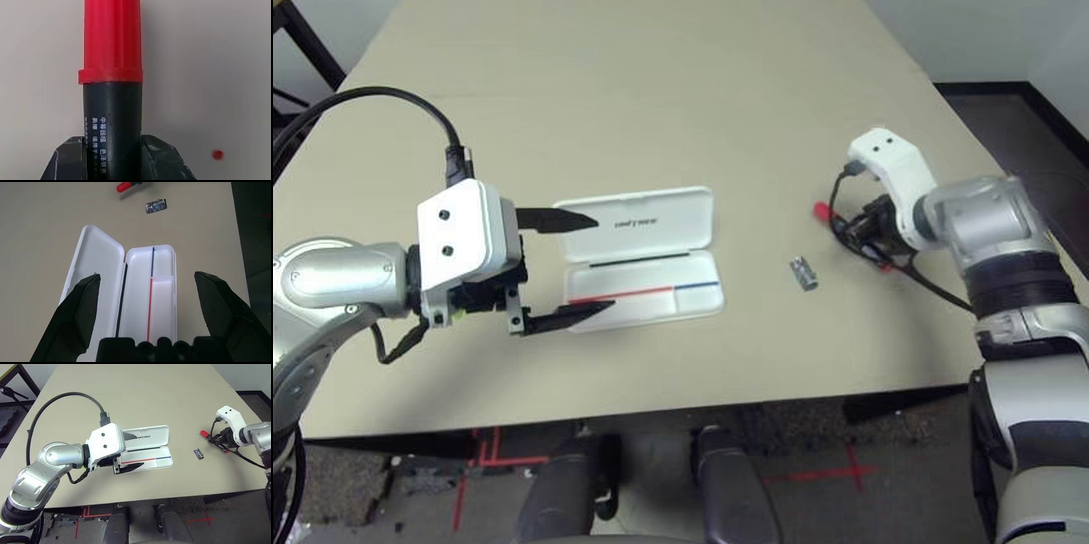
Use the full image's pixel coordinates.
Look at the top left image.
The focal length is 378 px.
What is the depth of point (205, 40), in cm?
14.5
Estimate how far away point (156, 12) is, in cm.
14.3
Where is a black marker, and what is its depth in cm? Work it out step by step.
Position in the image: (111, 23)
Edge pixels: (85, 140), (139, 140)
Apparent size = 139 − 85 = 54 px
Real size ≈ 1.6 cm
Distance from the camera = focal length × real size / apparent size = 378 × 1.6 / 54 = 11.2 cm
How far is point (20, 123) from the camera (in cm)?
14.1
